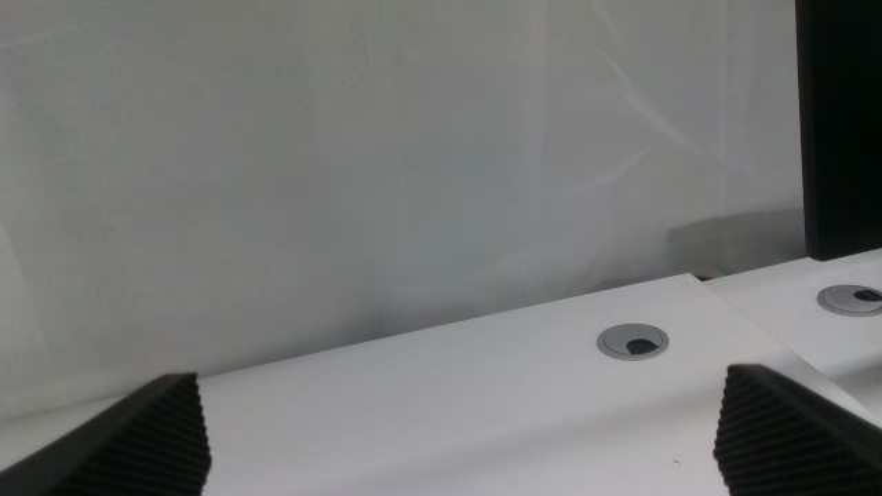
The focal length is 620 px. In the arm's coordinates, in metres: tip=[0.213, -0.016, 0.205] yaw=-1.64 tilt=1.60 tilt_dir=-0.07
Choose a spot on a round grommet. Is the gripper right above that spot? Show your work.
Round grommet: pixel (636, 342)
Going straight down, the gripper lands: below the picture
Error right in the picture ≈ 0.128 m
Error up in the picture ≈ 0.375 m
Picture right, in the arm's axes = (cos(yaw), sin(yaw)) = (cos(-1.64), sin(-1.64)) = (-0.069, -0.998)
Picture up, in the arm's axes = (-sin(yaw), cos(yaw)) = (0.998, -0.069)
Move = error right × picture right + error up × picture up = 0.128 × (-0.069, -0.998) + 0.375 × (0.998, -0.069) = (0.365, -0.154) m
Goal = tip + move = (0.213, -0.016) + (0.365, -0.154) = (0.578, -0.170) m
Length of the move = √(0.365² + (-0.154)²) = 0.396 m
Lined up (within 0.02 m)? 0.396 ≥ 0.02, so no
